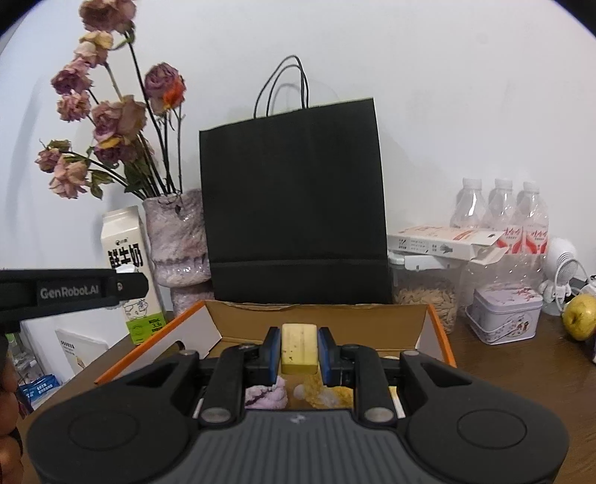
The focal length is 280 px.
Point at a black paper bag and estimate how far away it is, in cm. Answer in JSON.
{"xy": [294, 201], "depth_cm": 34.5}
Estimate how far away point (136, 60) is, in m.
0.398
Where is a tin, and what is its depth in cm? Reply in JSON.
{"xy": [503, 315], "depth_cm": 29.8}
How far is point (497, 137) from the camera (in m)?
0.340
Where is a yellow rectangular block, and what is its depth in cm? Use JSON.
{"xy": [299, 348], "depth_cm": 11.5}
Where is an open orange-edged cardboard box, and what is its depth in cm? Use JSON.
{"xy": [317, 311], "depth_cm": 36.1}
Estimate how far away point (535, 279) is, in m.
0.345
